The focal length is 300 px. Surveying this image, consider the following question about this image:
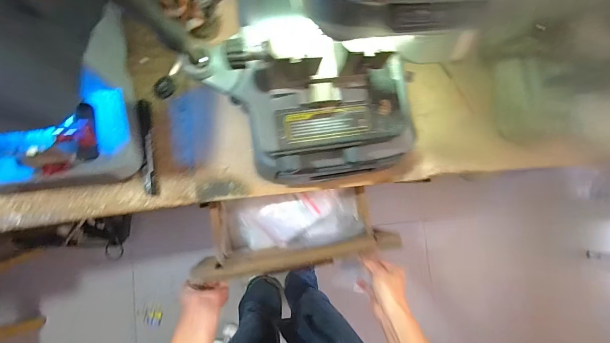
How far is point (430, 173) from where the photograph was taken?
517 millimetres

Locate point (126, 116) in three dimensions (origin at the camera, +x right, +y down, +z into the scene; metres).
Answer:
(-0.243, -0.074, 0.404)

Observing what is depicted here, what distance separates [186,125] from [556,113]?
1.942 feet

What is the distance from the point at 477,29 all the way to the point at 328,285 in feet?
3.412

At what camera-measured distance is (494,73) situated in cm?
51.1

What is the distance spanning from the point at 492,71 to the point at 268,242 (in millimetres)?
505

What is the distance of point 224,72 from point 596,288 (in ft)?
6.937

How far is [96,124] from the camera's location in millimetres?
402

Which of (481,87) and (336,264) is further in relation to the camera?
(336,264)

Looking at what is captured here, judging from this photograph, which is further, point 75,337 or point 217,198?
point 75,337

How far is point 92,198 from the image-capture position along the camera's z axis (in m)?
0.432

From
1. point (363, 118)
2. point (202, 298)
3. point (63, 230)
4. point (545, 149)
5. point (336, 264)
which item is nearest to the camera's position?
point (363, 118)

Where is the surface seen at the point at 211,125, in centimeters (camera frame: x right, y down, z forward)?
(-14.7, -7.2, 46.8)

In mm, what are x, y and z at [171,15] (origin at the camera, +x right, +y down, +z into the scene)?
(-192, -225, 428)

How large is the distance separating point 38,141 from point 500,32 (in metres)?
0.665

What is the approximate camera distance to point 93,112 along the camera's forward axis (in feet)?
1.332

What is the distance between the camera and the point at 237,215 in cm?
56.6

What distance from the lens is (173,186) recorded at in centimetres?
44.7

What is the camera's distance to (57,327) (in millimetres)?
1030

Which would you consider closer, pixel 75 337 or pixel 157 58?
pixel 157 58

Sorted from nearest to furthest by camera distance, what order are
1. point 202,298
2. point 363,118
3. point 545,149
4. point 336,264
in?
1. point 363,118
2. point 202,298
3. point 545,149
4. point 336,264

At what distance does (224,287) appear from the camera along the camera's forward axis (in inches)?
19.88

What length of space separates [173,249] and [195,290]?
74.4 cm
